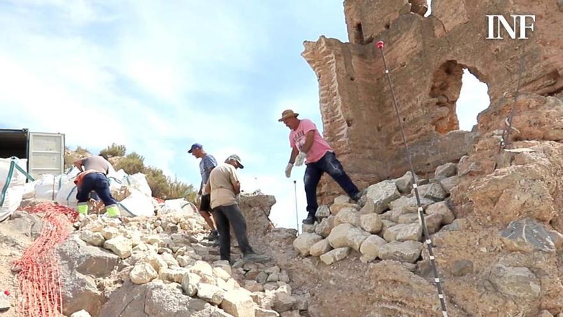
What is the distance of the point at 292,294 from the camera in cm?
483

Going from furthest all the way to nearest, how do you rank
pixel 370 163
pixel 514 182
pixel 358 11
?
pixel 358 11, pixel 370 163, pixel 514 182

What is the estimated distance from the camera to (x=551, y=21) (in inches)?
232

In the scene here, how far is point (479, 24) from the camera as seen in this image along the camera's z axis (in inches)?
265

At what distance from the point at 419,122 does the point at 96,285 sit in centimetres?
541

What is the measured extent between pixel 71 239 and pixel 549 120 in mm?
5460

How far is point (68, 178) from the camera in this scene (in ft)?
27.1

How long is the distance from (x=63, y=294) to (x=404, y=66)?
622 centimetres

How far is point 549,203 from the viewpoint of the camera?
3828mm

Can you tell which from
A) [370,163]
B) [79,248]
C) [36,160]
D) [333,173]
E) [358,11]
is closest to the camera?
[79,248]

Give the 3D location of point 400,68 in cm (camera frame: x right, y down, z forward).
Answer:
(209, -159, 790)

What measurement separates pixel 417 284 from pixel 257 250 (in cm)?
267

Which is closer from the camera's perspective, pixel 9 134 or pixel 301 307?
pixel 301 307

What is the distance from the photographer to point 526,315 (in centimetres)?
343

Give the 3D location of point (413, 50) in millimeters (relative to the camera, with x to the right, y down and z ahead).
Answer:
(2268, -1845, 7691)

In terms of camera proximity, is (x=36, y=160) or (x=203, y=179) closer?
(x=203, y=179)

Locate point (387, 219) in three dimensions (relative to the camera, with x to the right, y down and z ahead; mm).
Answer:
(1203, 698, 5090)

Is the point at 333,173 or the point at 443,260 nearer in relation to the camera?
the point at 443,260

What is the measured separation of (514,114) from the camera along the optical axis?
4898mm

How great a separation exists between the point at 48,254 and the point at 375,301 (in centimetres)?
361

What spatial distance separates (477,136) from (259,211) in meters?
3.29

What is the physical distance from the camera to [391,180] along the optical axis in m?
5.86

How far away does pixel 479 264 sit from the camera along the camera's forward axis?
3883mm
